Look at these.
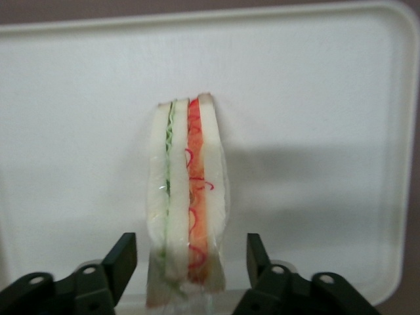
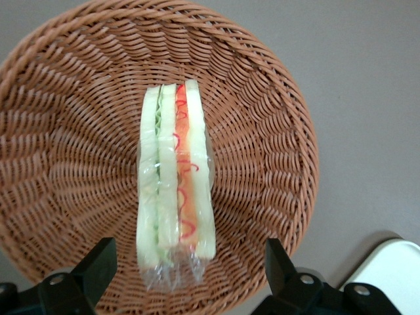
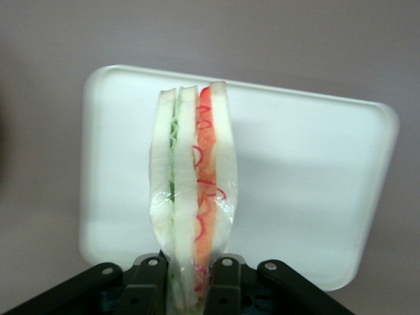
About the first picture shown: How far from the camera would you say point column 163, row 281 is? 5.4 in
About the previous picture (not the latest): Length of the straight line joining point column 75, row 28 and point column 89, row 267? 7.0 in
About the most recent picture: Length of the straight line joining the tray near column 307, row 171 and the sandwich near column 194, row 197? 9.9 in
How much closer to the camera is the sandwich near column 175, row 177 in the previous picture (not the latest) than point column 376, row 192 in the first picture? 2.5 in
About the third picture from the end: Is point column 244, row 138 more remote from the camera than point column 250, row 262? Yep
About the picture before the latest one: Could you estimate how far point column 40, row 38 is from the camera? 7.6 in
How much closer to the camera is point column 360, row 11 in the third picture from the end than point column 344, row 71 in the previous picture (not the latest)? 2.6 in
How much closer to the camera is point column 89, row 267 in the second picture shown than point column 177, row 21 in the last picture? 7.4 in
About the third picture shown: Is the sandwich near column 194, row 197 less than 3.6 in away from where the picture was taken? Nope
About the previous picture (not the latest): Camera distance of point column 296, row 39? 10.2 in
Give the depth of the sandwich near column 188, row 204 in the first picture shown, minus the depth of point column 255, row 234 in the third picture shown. -8.3 in
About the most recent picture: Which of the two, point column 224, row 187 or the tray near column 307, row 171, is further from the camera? The tray near column 307, row 171
